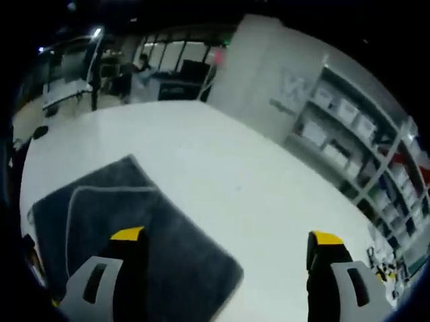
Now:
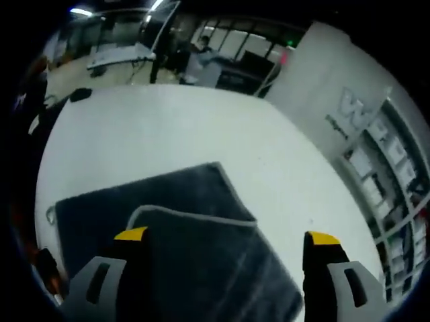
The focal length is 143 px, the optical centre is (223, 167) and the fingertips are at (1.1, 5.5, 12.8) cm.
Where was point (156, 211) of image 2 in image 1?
[86, 189]
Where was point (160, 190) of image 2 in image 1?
[92, 178]
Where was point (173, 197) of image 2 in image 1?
[99, 181]
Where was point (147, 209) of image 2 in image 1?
[80, 189]
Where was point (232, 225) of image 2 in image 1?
[137, 191]
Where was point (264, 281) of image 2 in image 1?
[170, 241]
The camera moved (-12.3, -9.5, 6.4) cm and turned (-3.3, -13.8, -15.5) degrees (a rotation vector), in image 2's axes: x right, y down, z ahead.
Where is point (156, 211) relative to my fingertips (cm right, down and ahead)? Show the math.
Match in image 1: (86, 189)
Lens distortion: too large to triangulate
Estimated depth ≈ 18.2 cm
Right of the camera ≈ -9.6 cm
Down from the camera ≈ 6.4 cm
Offset = (right, down, depth) - fingertips = (-9.6, 6.4, 18.2) - (1.1, 5.5, 12.8) = (-10.7, 0.9, 5.4) cm
Between the fingers? no
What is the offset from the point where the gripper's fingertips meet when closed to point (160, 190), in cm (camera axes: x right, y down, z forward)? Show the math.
Match in image 1: (92, 178)
Lens distortion: too large to triangulate
Estimated depth ≈ 21.1 cm
Right of the camera ≈ -10.2 cm
Down from the camera ≈ 3.8 cm
Offset = (right, down, depth) - fingertips = (-10.2, 3.8, 21.1) - (1.1, 5.5, 12.8) = (-11.3, -1.7, 8.3) cm
Between the fingers? no
